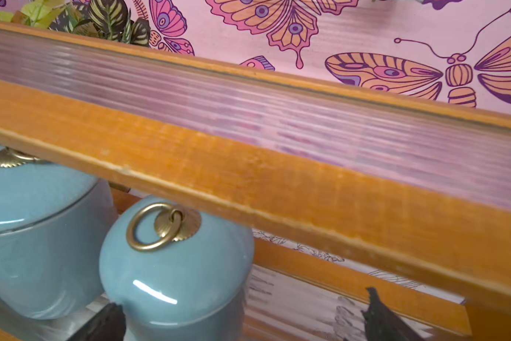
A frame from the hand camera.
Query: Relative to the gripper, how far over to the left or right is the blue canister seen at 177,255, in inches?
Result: 1.1 inches to the left
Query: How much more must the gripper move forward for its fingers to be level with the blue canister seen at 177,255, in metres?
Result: 0.019 metres
